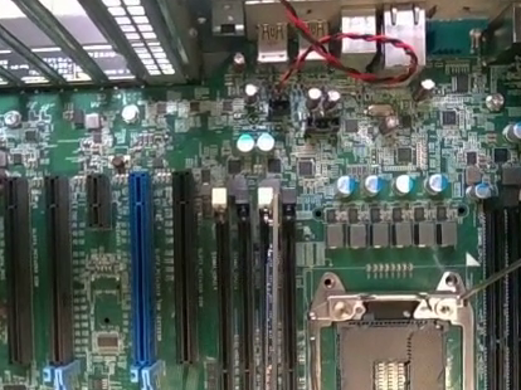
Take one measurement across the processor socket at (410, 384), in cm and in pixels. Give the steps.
Actual span ≈ 7.8 cm
Opposite edges: (307, 384), (475, 384)
Apparent span = 475 − 307 = 168 px
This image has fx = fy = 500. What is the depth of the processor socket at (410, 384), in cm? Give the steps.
Depth = focal length × actual span ÷ apparent span = 500 × 7.8 ÷ 168 = 23.2 cm
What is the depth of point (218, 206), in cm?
22.1
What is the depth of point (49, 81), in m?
0.231
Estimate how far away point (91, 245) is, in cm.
24.2
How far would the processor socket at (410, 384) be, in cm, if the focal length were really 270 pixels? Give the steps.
Depth = focal length × actual span ÷ apparent span = 270 × 7.8 ÷ 168 = 12.5 cm
